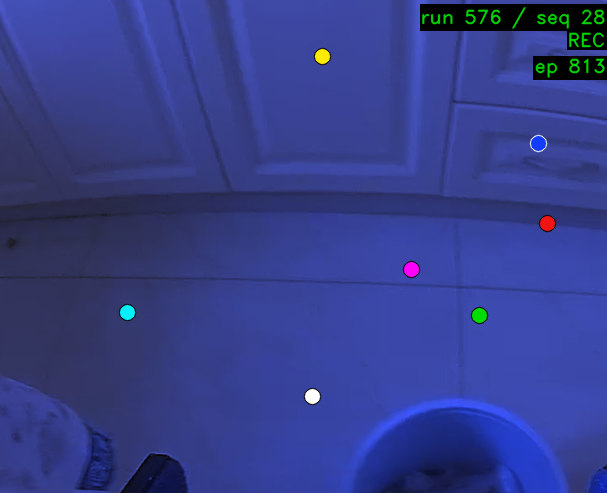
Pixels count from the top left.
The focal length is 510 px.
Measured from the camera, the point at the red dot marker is 89.0 centimeters away.
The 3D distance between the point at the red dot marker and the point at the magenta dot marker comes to 27.2 centimeters.
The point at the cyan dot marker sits 91.5 centimeters from the camera.
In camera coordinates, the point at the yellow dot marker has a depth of 67.3 centimeters.
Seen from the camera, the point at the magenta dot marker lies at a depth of 88.1 centimeters.
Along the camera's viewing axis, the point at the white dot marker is 77.2 centimeters out.
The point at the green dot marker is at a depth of 81.5 centimeters.
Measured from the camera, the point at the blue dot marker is 72.4 centimeters away.
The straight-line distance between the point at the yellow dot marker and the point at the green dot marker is 47.0 centimeters.
